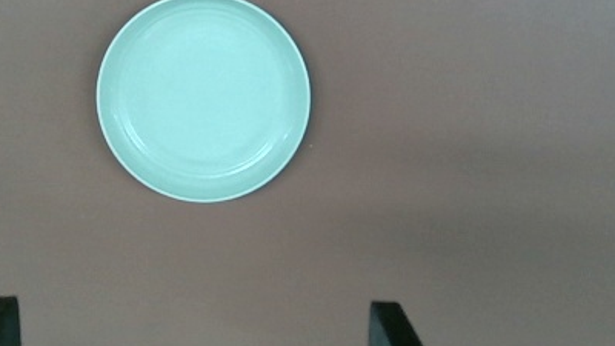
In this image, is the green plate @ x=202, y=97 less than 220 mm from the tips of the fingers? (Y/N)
N

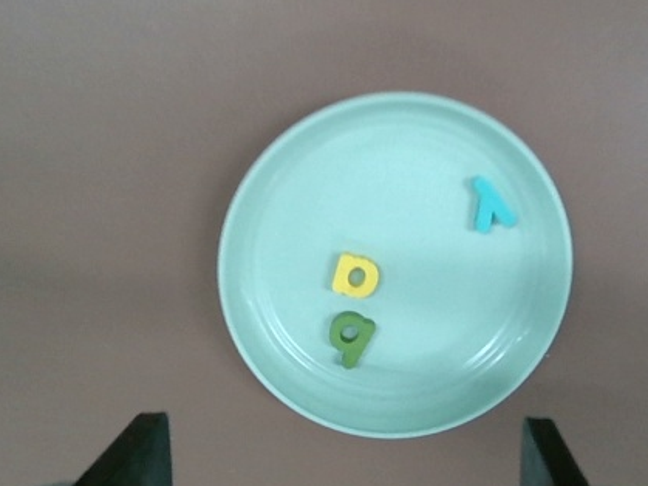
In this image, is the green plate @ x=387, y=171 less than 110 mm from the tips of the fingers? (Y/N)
N

